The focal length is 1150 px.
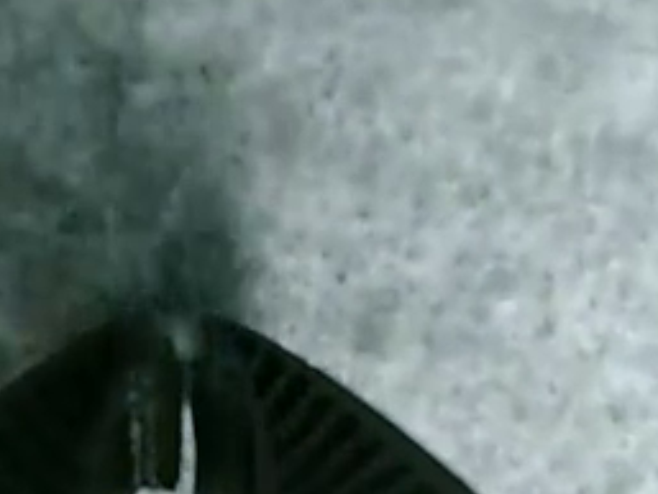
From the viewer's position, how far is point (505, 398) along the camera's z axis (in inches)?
4.62

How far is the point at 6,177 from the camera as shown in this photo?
10.6 centimetres

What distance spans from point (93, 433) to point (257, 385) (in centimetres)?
1.5

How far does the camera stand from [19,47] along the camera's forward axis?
100mm

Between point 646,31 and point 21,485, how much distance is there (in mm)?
66

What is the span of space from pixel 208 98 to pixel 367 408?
3.1cm

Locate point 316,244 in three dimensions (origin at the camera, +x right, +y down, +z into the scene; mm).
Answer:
(-1, 0, 109)

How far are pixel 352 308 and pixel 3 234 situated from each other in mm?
34

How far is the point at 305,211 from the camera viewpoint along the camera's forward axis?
10.8 centimetres

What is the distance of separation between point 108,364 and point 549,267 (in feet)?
0.14

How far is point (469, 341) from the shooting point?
11.4 centimetres

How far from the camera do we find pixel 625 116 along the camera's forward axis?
105 mm

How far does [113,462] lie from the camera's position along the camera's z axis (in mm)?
105

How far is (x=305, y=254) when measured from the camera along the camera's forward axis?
0.360 feet

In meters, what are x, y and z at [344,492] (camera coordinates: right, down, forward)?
(0.001, 0.020, 0.100)

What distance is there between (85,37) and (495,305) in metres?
0.05

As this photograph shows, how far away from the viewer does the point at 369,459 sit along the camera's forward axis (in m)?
0.10

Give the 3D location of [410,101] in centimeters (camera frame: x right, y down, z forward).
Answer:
(0.7, -1.3, 10.4)
